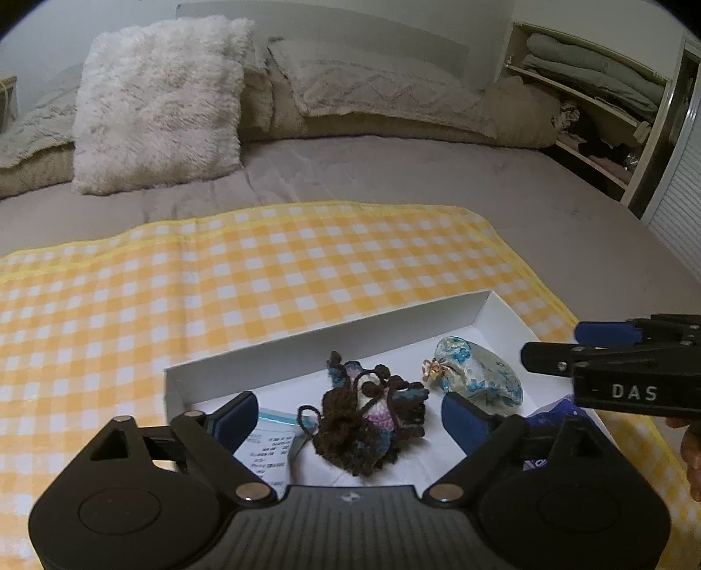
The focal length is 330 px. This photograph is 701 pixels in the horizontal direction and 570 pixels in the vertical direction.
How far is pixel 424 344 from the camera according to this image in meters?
0.317

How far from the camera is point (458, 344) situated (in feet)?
0.876

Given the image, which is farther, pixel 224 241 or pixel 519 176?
pixel 519 176

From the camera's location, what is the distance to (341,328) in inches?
10.29

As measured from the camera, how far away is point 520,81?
39.66 inches

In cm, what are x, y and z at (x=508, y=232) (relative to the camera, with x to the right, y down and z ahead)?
(29.2, -16.3, 53.5)

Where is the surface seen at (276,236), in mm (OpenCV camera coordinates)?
(-94, -108, 403)

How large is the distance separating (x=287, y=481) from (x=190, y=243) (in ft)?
1.051

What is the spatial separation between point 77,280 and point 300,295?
0.964 ft

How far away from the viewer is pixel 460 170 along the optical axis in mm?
715

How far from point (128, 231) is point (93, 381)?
0.245 metres

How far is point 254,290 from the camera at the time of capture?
339mm

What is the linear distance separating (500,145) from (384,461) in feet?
3.817

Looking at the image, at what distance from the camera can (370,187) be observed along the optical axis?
1.825ft

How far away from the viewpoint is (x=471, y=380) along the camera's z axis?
243 millimetres

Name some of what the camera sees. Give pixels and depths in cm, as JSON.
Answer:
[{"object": "crocheted toy", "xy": [372, 416], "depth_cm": 20.9}]

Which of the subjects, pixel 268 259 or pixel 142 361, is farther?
pixel 268 259

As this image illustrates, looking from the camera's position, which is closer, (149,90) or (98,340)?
(98,340)
